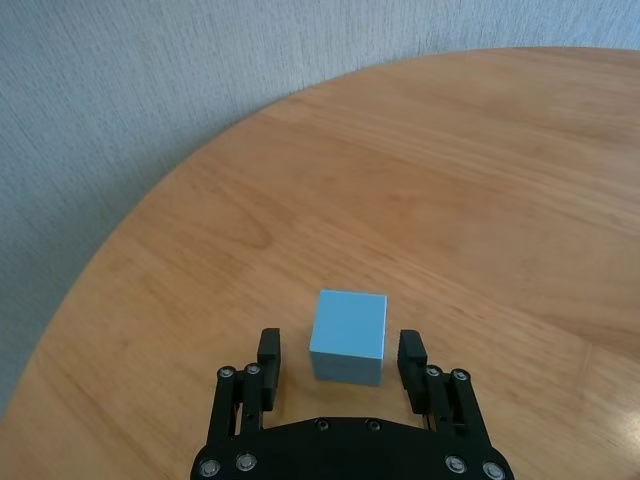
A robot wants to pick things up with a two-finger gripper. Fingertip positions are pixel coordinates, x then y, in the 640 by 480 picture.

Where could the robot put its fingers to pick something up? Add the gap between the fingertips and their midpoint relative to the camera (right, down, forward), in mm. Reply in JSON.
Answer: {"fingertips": [[295, 340], [409, 353]], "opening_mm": 53, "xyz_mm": [17, 47, 181]}

